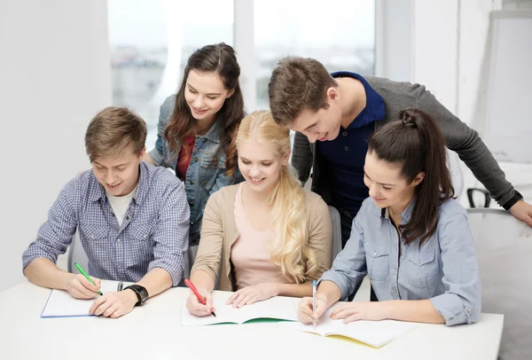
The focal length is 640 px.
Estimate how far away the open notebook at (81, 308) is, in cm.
168.0
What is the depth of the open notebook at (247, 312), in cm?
160.6
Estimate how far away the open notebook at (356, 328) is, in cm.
148.4
